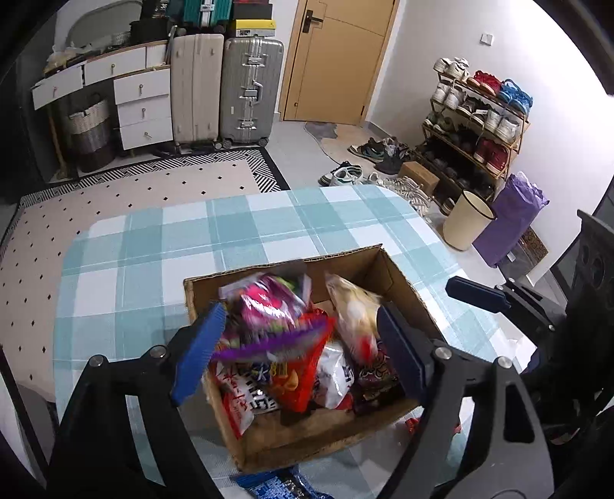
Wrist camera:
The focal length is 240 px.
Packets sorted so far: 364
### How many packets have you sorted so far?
364 packets

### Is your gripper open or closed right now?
My gripper is open, with its fingers spread apart.

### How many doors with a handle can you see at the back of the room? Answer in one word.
One

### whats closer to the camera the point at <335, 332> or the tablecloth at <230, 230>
The point at <335, 332>.

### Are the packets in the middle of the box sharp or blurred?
Partly blurred

